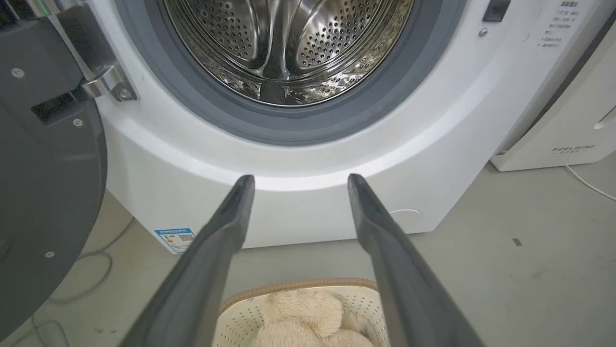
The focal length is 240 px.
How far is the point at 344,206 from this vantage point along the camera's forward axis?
0.443 meters

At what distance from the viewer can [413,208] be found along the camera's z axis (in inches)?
18.46

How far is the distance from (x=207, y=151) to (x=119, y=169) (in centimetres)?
12.5

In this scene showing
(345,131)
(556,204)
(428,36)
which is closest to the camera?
(428,36)

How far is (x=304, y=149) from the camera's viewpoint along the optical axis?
361 millimetres

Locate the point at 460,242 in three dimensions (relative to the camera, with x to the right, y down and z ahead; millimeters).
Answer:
(383, 184, 568)

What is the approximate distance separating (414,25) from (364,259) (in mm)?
471

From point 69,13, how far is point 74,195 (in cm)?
18.1

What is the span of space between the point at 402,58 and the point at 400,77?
0.097 ft

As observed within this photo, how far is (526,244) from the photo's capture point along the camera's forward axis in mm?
559

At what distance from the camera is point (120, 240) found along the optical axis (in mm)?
599

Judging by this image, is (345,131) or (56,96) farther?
(345,131)

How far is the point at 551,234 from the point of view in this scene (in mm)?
571

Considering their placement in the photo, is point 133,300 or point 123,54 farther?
point 133,300

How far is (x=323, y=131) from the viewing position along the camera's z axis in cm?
33.7

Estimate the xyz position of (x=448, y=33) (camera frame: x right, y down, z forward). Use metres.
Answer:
(0.156, -0.146, 0.249)

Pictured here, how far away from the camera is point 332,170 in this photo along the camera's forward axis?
39.4 centimetres

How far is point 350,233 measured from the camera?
20.82 inches

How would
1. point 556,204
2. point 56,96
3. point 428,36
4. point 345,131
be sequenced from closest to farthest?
point 56,96, point 428,36, point 345,131, point 556,204

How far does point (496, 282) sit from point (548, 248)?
191 mm

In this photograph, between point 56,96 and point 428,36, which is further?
point 428,36

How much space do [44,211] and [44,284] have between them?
0.101 m

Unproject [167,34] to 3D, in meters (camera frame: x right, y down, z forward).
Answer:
(-0.158, -0.154, 0.266)
